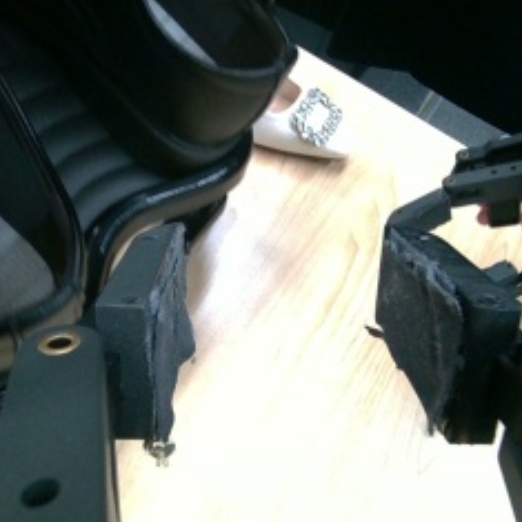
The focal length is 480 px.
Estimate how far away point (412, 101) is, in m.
1.438
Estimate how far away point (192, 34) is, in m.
0.288
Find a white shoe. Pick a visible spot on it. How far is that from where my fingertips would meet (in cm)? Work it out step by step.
Where the fingertips would meet: at (276, 287), depth ≈ 11.4 cm
White shoe: at (303, 129), depth ≈ 43.3 cm
Forward = object depth - fingertip depth = 43.3 - 11.4 = 31.9 cm
Right of the fingertips ≈ 5.1 cm
Down from the fingertips ≈ -12.0 cm
Total distance = √(forward² + right² + down²) = √(31.9² + 5.1² + (-12.0)²) = 34.5 cm
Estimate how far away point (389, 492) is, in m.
0.327
